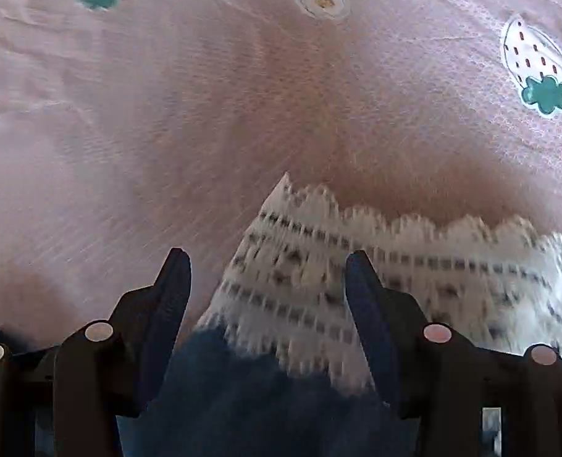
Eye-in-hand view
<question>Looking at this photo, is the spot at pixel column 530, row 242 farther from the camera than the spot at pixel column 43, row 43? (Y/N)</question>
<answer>N</answer>
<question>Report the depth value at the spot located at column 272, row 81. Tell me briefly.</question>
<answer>17.0 centimetres.</answer>
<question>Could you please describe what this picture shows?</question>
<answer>A close view shows dark blue fabric with white lace trim lying on a pinkish cloth printed with small fruit-like motifs, with black gripper fingers in the foreground.</answer>
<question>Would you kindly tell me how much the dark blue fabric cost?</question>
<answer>I'm sorry, but the price of the dark blue fabric can't be told from the photo.</answer>
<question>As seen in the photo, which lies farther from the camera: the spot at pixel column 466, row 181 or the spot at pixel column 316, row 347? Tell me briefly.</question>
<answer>Looks like the spot at pixel column 466, row 181.</answer>
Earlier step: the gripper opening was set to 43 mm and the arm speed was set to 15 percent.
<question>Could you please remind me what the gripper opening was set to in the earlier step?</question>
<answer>The gripper opening was set to 43 mm.</answer>
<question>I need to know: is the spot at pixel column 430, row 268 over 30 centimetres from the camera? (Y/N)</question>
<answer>N</answer>
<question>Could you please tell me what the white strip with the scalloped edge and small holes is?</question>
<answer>It is a lace trim along the edge of a dark blue fabric.</answer>
